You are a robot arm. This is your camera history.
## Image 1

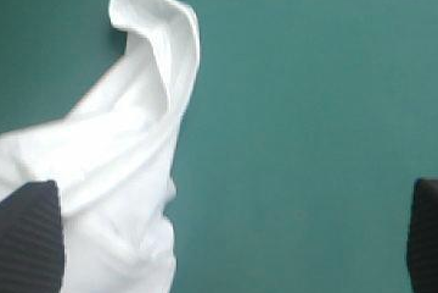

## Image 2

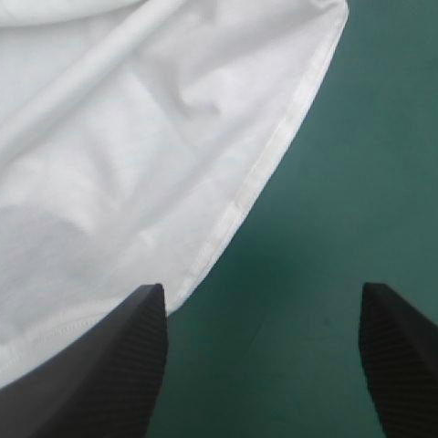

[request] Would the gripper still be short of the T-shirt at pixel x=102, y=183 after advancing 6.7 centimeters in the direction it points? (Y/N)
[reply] Y
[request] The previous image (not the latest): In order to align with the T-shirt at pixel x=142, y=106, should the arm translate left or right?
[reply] left
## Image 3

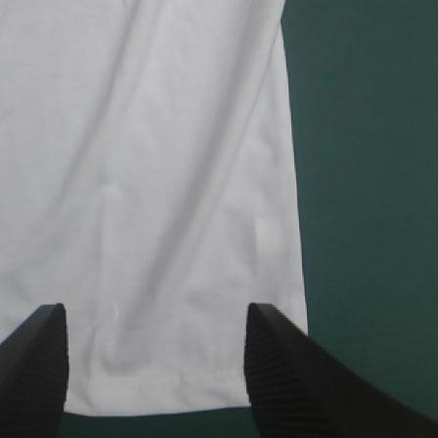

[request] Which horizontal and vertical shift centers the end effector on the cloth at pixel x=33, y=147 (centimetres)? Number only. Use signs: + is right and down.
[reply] (-6.9, -0.9)
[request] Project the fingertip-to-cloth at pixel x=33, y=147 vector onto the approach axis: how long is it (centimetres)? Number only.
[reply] 17.4
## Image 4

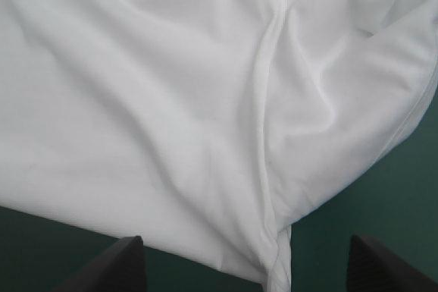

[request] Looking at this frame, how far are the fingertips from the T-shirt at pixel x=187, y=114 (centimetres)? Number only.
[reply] 16.9
